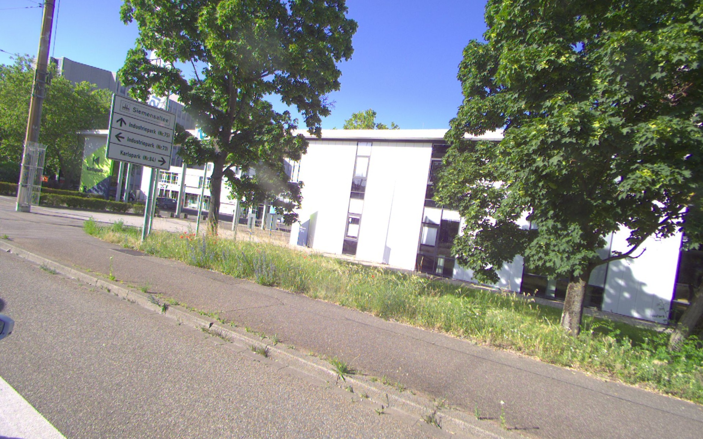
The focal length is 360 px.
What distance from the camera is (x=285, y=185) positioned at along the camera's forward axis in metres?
14.7

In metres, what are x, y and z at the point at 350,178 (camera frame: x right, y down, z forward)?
(-0.15, -3.36, 24.93)

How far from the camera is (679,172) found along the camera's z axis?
447cm

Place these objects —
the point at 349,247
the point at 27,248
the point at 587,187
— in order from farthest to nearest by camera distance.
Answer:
the point at 349,247 > the point at 27,248 > the point at 587,187

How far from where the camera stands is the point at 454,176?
31.7ft

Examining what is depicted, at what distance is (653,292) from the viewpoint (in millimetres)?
16220

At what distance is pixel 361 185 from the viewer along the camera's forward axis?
29.7m

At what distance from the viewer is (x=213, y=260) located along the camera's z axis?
9078 mm

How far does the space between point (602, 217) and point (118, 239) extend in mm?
13499

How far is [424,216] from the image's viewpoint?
22.0m

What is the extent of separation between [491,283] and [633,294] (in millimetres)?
12378

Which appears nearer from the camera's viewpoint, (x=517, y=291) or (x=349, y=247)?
(x=517, y=291)

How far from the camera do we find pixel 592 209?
644 centimetres

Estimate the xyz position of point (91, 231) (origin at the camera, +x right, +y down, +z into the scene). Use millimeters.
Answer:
(-9285, 67, 12833)

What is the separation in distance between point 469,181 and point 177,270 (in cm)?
752

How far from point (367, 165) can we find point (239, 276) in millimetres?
17171

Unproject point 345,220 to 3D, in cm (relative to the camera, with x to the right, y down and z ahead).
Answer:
(-53, -58, 2497)

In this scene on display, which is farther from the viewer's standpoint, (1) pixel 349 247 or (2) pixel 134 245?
(1) pixel 349 247

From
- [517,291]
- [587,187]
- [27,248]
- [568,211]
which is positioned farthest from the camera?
[517,291]

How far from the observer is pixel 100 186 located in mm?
45002

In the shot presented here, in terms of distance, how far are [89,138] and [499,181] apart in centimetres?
5212

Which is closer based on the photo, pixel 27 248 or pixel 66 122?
pixel 27 248

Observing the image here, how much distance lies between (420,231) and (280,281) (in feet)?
50.2
